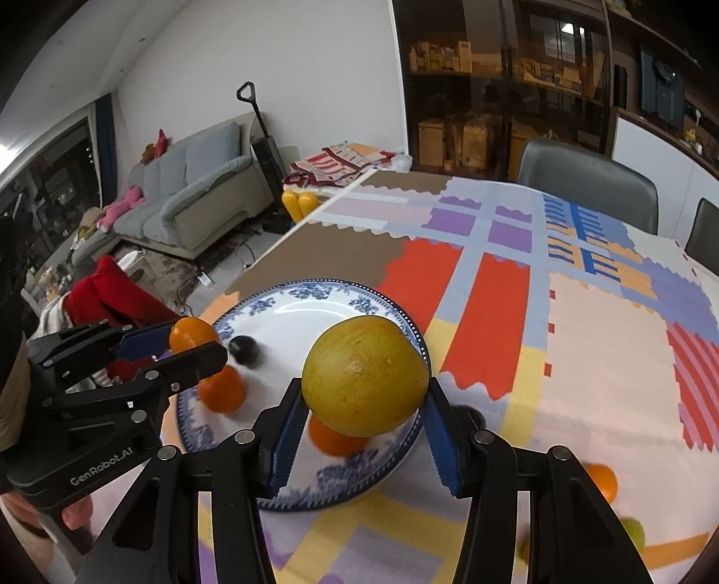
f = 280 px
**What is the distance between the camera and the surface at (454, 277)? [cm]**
28.5 cm

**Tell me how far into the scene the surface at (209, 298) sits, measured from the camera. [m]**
1.497 m

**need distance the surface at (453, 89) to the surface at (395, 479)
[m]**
1.302 m

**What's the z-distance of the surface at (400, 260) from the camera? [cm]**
31.6 cm

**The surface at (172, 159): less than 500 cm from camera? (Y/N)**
Y

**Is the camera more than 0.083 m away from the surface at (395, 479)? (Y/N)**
Y

